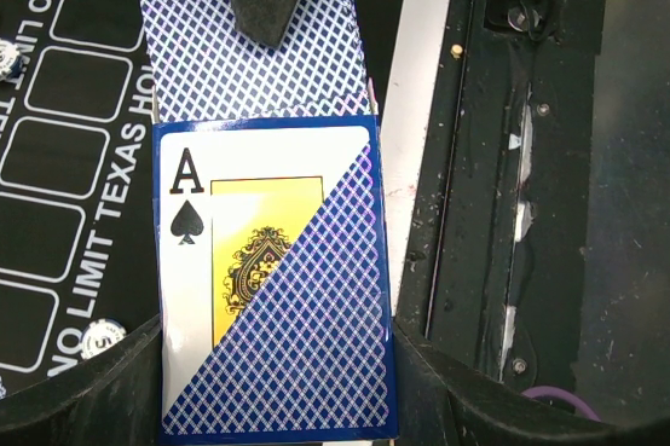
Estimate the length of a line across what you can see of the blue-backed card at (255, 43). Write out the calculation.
Physical size ≈ 6.5 cm
Endpoints: (148, 48), (360, 39)
Size in the image = sqrt((360 - 148)^2 + (48 - 39)^2) = 212 px
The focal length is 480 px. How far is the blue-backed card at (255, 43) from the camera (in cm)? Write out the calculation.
Distance from the camera = focal length * physical size / size in the image = 480 * 6.5 / 212 = 14.7 cm
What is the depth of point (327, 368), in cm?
10.1
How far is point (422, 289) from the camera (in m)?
0.413
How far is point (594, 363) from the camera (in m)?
0.391
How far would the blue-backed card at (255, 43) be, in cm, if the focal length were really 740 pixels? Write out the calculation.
Distance from the camera = focal length * physical size / size in the image = 740 * 6.5 / 212 = 22.7 cm
